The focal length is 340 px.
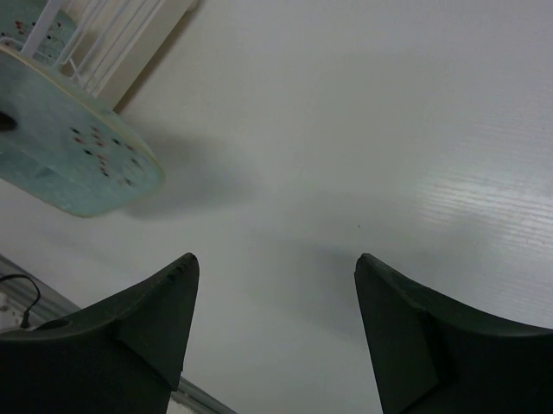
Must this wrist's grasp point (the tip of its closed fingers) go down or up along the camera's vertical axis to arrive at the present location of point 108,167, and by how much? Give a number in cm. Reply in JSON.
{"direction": "up", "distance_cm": 5.7}

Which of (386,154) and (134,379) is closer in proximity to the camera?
(134,379)

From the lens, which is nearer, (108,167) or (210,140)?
(108,167)

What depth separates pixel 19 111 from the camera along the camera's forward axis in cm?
25.2

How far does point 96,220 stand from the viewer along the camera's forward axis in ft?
1.624

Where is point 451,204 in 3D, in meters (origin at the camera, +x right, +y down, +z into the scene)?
(0.140, -0.004, 0.276)

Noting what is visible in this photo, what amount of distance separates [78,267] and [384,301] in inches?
20.92

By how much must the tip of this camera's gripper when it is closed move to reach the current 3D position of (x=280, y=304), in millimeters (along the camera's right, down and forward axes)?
(2, 75, 199)

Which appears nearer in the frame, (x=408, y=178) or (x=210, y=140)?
(x=408, y=178)

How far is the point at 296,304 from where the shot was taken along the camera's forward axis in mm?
339

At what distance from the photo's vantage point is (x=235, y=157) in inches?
14.99

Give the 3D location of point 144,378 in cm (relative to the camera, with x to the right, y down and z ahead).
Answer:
(-3.6, 4.5, 8.9)

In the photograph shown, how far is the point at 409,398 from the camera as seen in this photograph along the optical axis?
0.088m

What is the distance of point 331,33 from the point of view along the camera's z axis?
33.2 cm

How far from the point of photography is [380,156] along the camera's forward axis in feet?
1.001

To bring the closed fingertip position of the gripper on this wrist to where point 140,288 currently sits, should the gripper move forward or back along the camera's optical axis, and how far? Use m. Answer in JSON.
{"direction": "back", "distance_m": 0.046}

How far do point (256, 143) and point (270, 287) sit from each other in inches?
6.08

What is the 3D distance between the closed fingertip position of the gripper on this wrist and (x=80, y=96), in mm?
179

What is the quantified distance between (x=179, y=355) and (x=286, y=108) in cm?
28.4

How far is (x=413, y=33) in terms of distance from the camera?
295mm

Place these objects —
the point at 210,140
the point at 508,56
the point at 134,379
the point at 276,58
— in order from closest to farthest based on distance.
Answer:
the point at 134,379
the point at 508,56
the point at 276,58
the point at 210,140

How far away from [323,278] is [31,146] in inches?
11.03

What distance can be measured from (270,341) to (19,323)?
478mm

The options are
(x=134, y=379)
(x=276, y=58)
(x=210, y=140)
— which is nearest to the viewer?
(x=134, y=379)

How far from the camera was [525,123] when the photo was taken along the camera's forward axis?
0.835ft

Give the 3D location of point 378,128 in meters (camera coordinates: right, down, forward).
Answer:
(0.089, -0.073, 0.307)

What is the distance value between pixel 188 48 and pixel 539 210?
1.328 ft
